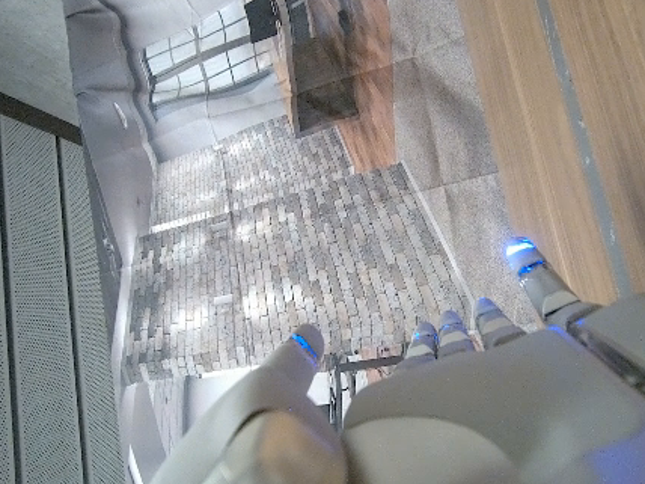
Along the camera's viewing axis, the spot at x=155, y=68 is 0.800 m out.
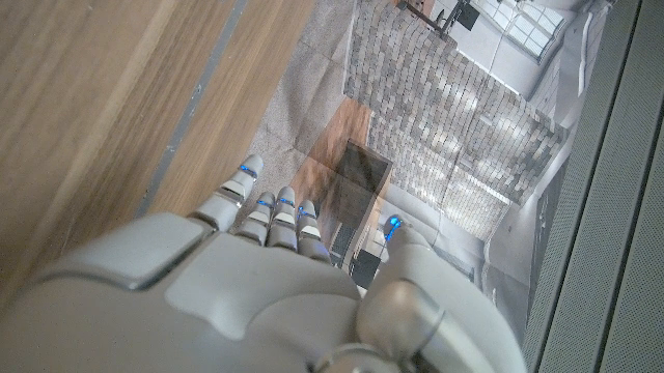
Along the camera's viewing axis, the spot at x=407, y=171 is 0.576 m out.
